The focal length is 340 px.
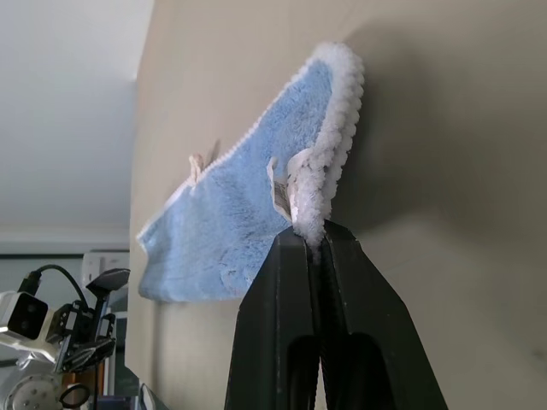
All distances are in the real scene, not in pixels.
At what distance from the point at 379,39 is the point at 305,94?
32 mm

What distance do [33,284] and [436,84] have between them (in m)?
0.425

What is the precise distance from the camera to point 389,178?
0.109 meters

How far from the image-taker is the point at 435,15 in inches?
3.86

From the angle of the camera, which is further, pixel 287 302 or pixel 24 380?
pixel 24 380

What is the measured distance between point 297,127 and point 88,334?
0.365 meters

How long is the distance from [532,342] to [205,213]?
0.635 feet

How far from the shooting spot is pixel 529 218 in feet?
0.257

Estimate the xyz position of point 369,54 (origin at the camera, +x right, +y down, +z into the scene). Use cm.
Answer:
(3.6, -5.3, 11.9)

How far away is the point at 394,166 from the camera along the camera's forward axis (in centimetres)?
10.7

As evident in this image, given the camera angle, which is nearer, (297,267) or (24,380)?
(297,267)

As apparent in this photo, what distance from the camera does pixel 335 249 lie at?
0.074 meters

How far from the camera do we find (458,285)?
9.1 cm

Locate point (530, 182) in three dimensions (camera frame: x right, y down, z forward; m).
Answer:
(0.061, -0.005, 0.078)

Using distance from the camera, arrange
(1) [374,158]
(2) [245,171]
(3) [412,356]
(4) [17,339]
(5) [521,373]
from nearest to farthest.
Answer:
(3) [412,356], (5) [521,373], (1) [374,158], (2) [245,171], (4) [17,339]

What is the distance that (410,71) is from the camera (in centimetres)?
10.3

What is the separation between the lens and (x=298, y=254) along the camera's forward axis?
75 millimetres

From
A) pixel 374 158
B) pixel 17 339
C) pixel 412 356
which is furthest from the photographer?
pixel 17 339

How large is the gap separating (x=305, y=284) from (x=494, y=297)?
0.053 metres

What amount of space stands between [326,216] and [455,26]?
0.065 m

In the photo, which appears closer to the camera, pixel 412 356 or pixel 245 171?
pixel 412 356

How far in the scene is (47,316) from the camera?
0.362 metres

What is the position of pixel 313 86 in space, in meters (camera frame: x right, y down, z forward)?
(0.017, -0.045, 0.129)
